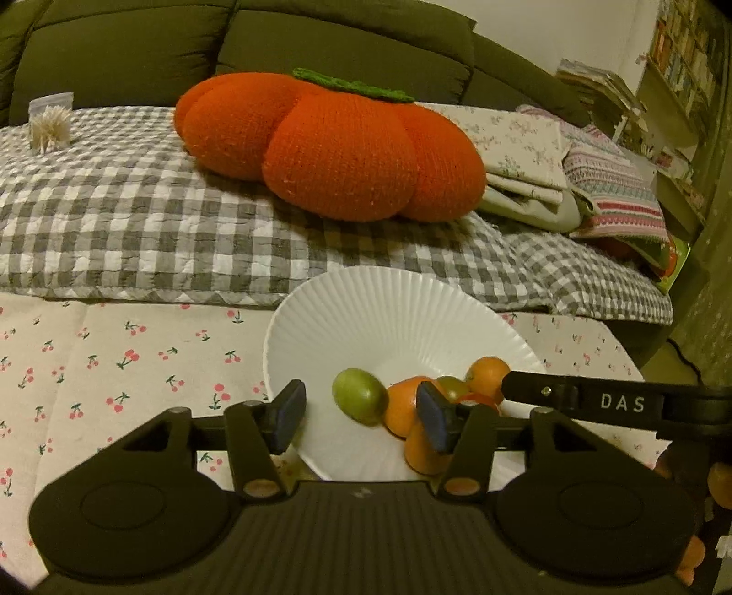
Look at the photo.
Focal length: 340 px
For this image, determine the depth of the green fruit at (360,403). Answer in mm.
193 millimetres
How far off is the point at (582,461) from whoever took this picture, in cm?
6.0 centimetres
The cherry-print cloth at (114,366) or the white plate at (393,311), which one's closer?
the cherry-print cloth
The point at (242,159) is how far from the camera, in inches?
9.6 inches
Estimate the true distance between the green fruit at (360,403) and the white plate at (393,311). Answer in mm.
101 millimetres
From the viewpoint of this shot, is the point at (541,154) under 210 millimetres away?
no
